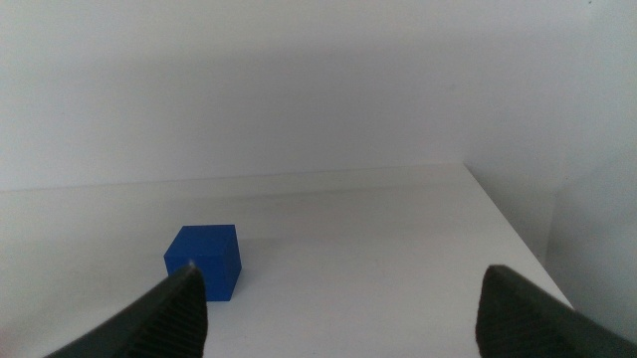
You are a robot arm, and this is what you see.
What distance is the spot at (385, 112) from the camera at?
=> approx. 63.4 centimetres
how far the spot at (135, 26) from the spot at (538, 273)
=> approx. 54.5 centimetres
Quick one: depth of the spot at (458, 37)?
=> approx. 59.2 centimetres
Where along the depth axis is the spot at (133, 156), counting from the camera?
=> approx. 65.3 centimetres
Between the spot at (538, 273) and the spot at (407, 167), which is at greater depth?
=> the spot at (407, 167)
